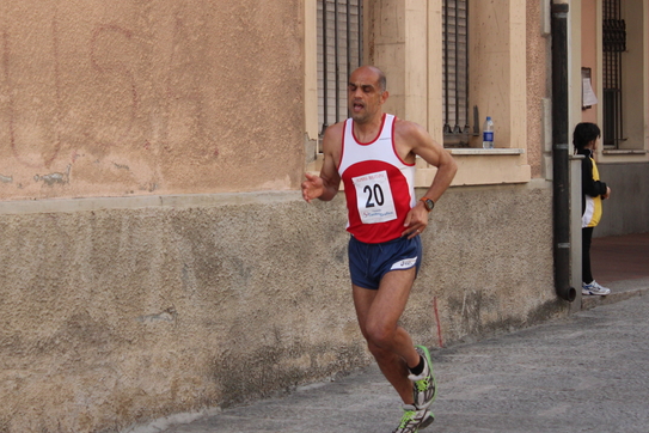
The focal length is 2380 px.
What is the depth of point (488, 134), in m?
18.42
